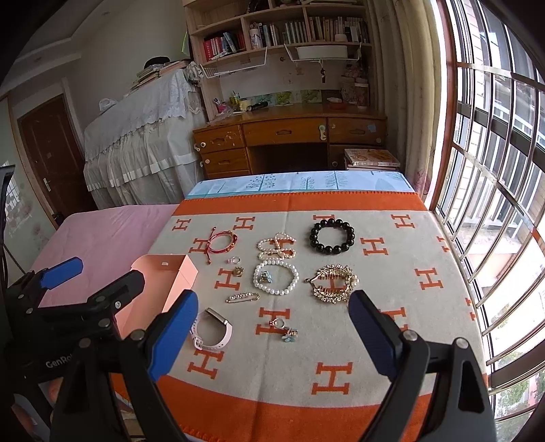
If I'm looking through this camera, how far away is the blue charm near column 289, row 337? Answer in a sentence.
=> Its depth is about 0.255 m.
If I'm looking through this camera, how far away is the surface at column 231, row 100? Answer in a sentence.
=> Its depth is about 1.379 m.
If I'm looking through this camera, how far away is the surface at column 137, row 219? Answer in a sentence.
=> Its depth is about 0.819 m.
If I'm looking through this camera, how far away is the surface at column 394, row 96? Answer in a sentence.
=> Its depth is about 0.770 m.
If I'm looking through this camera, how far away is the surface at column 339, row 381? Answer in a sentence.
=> Its depth is about 0.199 m.
